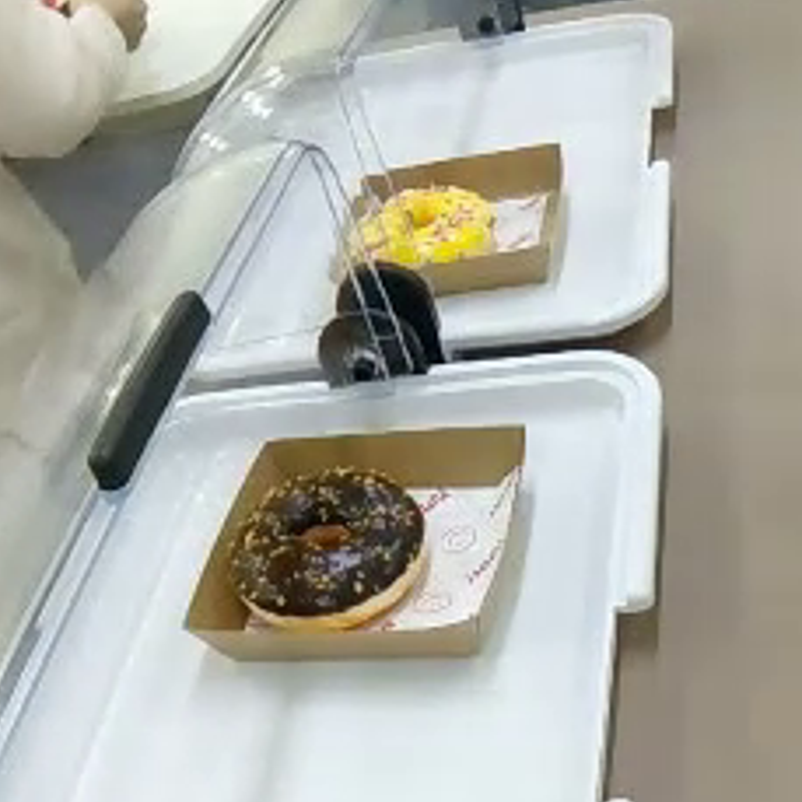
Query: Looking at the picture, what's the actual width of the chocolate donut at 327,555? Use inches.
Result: 3.6 in.
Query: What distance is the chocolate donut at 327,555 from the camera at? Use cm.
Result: 57.2 cm.
